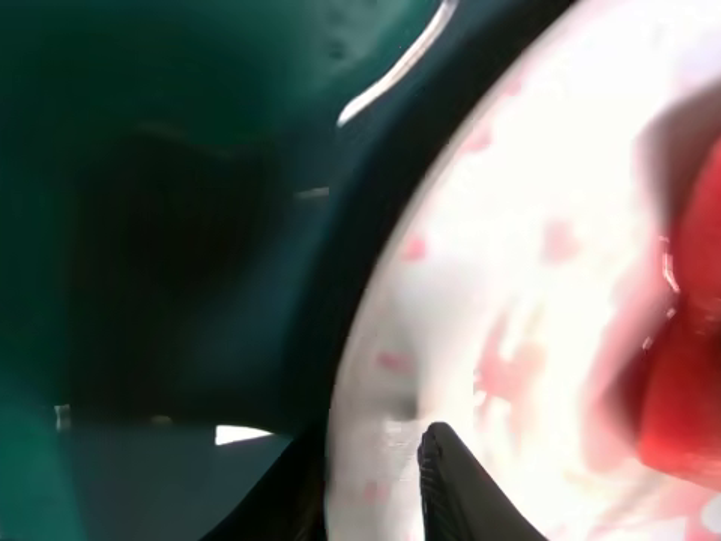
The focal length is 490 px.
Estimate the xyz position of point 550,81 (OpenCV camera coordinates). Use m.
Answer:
(0.035, -0.035, 0.088)

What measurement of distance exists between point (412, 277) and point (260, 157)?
0.116ft

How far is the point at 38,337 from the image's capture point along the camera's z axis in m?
0.08

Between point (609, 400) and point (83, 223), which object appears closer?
point (83, 223)

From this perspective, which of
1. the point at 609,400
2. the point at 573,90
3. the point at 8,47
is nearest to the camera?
the point at 8,47

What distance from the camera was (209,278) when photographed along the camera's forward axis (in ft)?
0.28

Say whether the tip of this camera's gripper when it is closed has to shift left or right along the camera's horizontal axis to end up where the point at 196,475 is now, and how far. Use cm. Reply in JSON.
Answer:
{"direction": "left", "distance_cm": 3.6}

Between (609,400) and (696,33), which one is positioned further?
(609,400)

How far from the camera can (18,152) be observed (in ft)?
0.24

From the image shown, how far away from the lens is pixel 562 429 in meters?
0.12

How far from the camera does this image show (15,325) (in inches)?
3.22

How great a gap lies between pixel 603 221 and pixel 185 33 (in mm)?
86

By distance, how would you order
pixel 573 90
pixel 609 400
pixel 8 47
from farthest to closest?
pixel 609 400, pixel 573 90, pixel 8 47

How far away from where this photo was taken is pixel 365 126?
84mm

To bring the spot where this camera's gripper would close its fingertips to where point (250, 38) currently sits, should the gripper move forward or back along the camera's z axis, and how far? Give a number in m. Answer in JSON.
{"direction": "back", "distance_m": 0.020}

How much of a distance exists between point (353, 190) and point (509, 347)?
0.161 feet

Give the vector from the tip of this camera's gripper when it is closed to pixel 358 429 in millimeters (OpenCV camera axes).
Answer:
(-3, -1, 6)

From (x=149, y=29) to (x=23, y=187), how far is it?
30mm

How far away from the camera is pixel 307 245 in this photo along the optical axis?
3.49 inches

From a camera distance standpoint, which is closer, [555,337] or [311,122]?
[311,122]

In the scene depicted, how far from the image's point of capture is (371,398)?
0.10 m

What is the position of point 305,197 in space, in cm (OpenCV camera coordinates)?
(-0.9, -1.3, 8.6)

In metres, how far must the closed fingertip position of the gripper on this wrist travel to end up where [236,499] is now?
0.03

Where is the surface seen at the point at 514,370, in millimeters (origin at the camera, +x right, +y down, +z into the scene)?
(34, 22, 107)

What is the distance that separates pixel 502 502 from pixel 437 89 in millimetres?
66

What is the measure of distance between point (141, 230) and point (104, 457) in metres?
0.05

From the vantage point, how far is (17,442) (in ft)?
0.29
